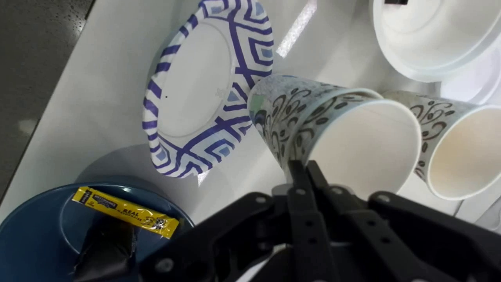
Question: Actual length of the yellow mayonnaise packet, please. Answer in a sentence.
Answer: Lengthwise, the yellow mayonnaise packet comes in at around 0.109 meters.

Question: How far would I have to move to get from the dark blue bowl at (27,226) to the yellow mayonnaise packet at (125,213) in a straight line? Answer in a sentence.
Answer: Between the dark blue bowl at (27,226) and the yellow mayonnaise packet, the distance is 0.083 meters.

